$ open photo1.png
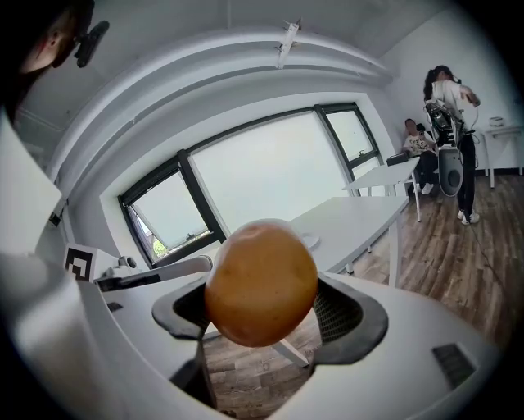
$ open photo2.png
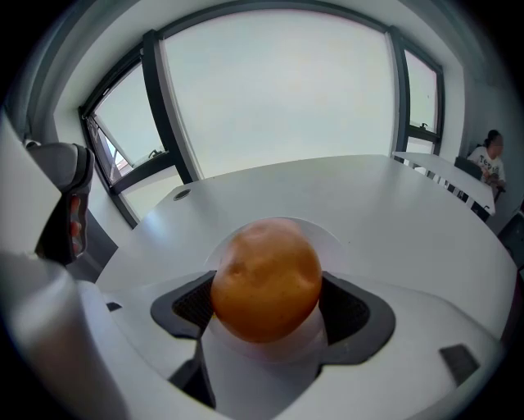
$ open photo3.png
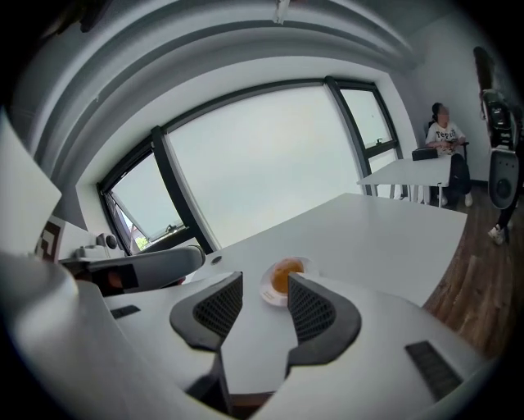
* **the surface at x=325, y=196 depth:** 1079 mm.
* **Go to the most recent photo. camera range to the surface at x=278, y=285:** 256 mm.
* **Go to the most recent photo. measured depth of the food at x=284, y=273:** 260 mm.
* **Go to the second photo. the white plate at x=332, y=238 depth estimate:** 142 mm.
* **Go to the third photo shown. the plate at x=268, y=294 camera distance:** 259 mm.
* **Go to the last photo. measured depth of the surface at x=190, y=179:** 907 mm.
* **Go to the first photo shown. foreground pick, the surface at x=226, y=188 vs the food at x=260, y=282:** The food at x=260, y=282.
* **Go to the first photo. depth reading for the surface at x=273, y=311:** 61 mm.
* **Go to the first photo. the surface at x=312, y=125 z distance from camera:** 1283 mm.
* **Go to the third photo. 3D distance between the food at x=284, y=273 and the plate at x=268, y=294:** 65 mm.
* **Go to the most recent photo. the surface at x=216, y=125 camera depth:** 868 mm.
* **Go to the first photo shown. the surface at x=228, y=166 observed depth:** 1154 mm.
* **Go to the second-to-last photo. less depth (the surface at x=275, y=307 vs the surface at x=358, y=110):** The surface at x=275, y=307.
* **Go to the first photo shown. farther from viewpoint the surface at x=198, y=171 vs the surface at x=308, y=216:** The surface at x=198, y=171.
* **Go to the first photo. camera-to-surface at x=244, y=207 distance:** 1198 mm.
